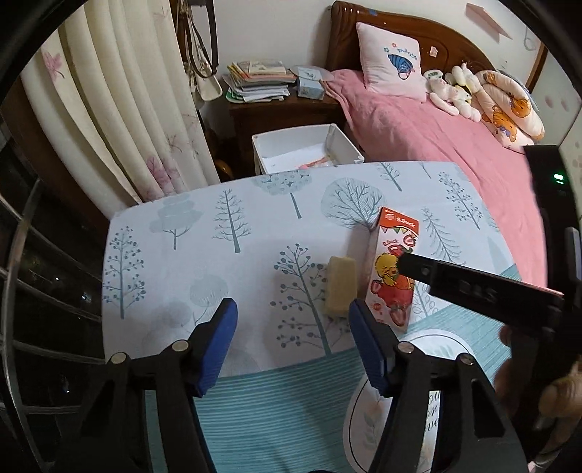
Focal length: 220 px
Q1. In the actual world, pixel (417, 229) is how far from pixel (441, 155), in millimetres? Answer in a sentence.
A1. The 3D distance between pixel (417, 229) and pixel (441, 155) comes to 547 millimetres.

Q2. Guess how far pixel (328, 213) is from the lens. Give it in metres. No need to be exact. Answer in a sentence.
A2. The camera is separated from pixel (328, 213) by 0.27 metres.

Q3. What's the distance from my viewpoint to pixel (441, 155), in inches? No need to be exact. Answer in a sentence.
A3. Pixel (441, 155) sits 22 inches from the camera.

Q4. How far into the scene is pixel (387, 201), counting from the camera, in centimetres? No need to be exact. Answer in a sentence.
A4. The z-distance from the camera to pixel (387, 201) is 29 centimetres.

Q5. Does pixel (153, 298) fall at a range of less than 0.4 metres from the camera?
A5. Yes

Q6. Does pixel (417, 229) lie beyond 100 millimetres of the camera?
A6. Yes

